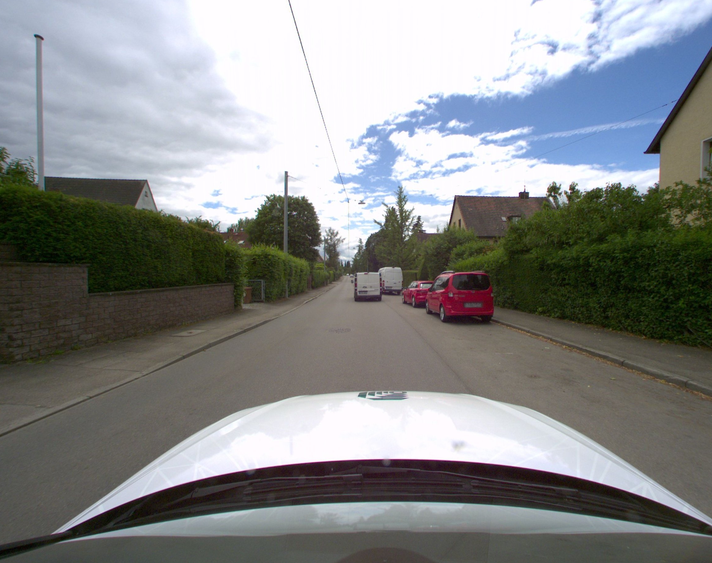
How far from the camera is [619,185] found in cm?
765

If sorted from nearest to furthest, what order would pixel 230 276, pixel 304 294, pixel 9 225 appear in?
pixel 9 225
pixel 230 276
pixel 304 294

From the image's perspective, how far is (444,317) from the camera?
32.9 ft

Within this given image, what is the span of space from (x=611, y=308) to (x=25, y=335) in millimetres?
12441

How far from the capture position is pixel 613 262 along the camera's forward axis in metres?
6.67

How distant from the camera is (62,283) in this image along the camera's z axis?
643 centimetres

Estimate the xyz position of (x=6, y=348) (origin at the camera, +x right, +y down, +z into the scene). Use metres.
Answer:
(-6.17, 1.17, 5.85)

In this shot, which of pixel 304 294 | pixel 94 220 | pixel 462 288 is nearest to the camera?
pixel 94 220

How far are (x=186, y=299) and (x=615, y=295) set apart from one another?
12224 mm

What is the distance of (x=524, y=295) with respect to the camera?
36.3 feet

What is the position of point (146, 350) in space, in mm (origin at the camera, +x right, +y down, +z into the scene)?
(-4307, 1422, 6598)

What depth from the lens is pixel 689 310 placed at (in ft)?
17.4

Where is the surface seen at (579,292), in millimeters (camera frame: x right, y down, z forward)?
(6436, 306, 8081)

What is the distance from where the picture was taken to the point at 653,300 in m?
5.80

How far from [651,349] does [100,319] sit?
1143 centimetres

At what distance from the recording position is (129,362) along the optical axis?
590cm

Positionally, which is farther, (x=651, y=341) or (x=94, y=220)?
(x=94, y=220)

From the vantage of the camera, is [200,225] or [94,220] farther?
[200,225]

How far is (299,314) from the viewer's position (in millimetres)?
13192

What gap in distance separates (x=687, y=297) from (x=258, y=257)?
17.4 meters

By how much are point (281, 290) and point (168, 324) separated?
37.6 feet

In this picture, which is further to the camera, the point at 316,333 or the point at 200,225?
the point at 200,225

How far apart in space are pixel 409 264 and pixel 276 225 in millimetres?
22367
